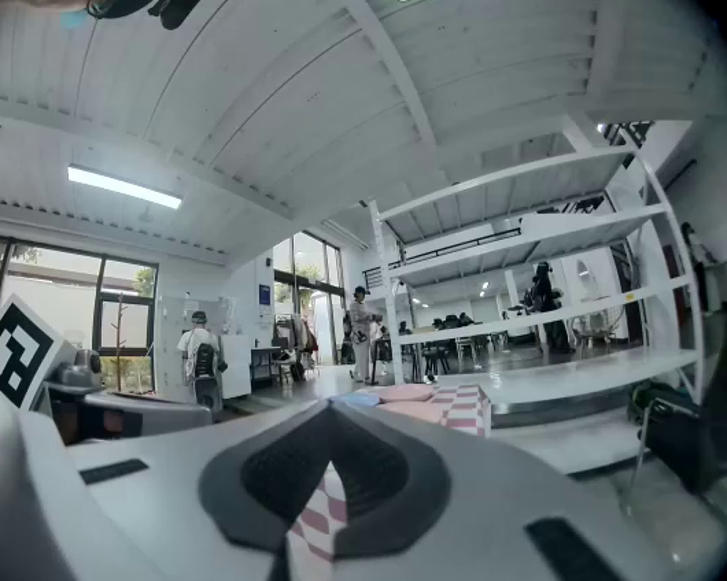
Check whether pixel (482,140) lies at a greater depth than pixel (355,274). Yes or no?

no

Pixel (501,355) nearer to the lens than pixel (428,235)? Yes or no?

no

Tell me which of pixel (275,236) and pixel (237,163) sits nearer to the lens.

pixel (237,163)

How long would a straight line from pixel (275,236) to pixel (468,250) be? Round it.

9 ft

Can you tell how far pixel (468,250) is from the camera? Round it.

4 ft

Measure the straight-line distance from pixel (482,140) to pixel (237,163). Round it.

8 ft

